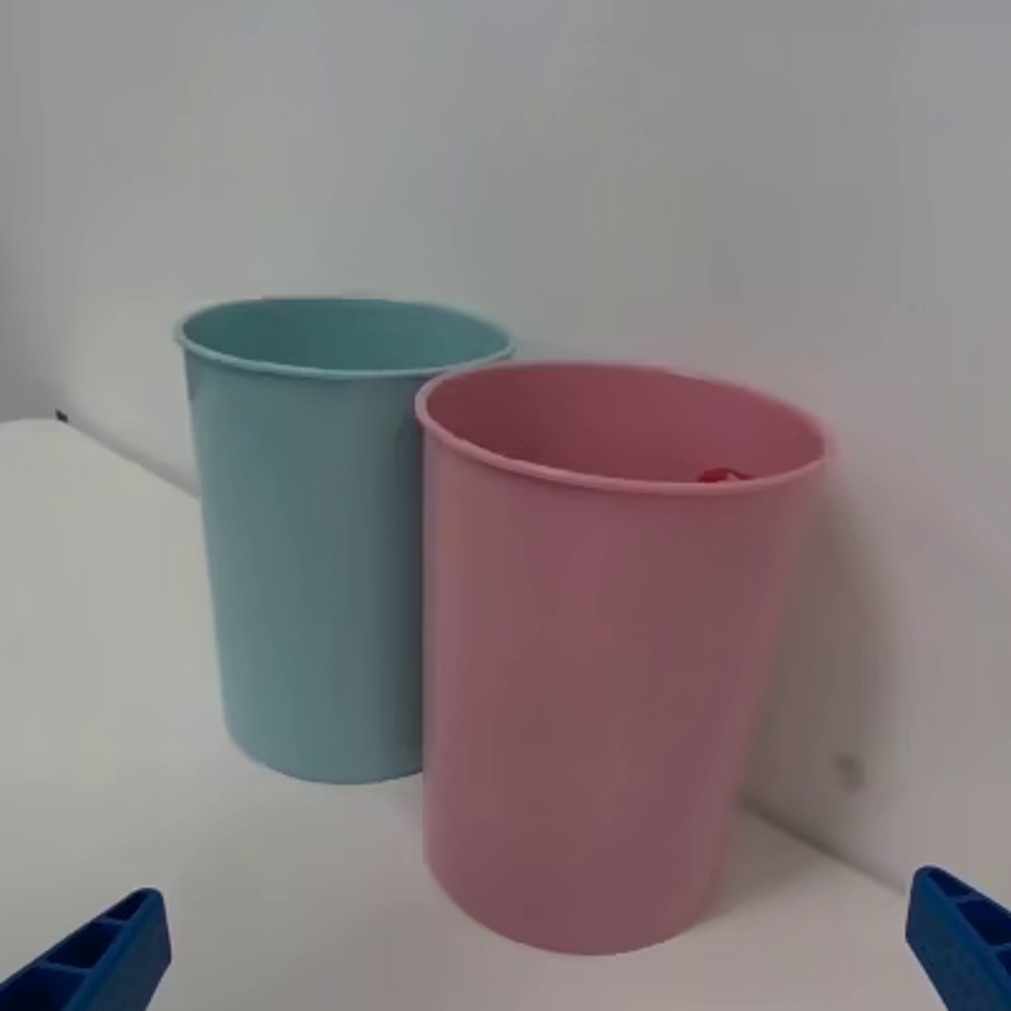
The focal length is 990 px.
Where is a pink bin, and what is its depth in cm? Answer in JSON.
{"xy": [614, 685], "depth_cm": 36.6}
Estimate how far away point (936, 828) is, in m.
0.464
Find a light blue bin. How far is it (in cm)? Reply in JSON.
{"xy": [330, 536], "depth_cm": 45.1}
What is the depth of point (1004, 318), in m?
0.374
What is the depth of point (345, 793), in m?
0.518
